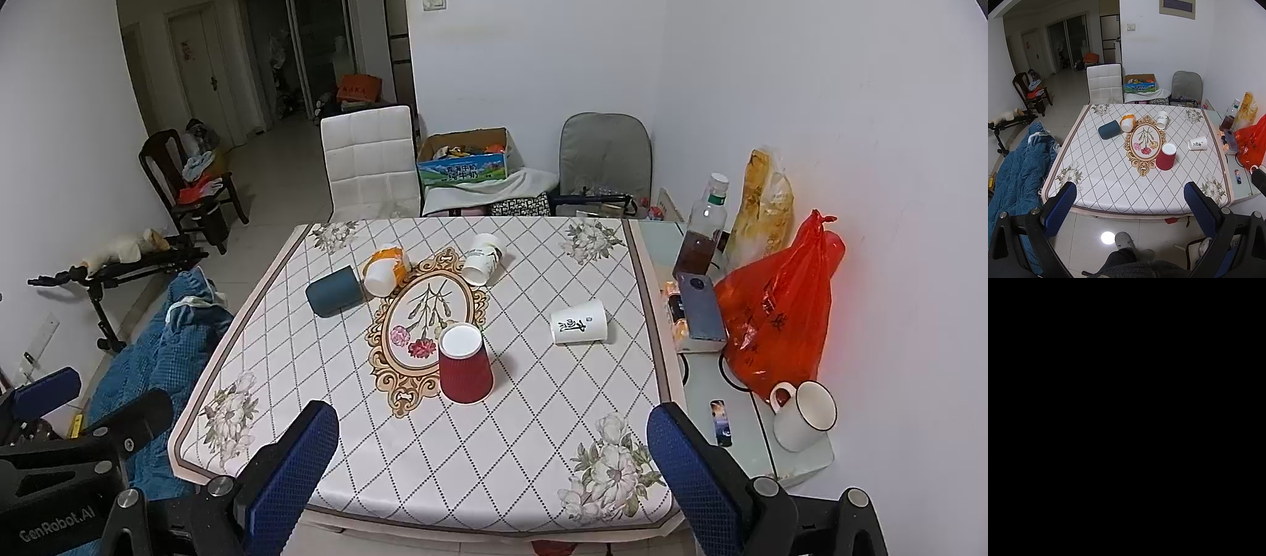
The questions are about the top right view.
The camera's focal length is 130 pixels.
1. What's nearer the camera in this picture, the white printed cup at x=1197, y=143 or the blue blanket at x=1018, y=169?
white printed cup
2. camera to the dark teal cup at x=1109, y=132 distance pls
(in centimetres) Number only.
63.9
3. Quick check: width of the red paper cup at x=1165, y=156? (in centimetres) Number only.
6.9
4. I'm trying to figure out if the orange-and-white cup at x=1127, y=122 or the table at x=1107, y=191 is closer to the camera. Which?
table
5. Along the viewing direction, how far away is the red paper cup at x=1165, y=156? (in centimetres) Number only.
48.4
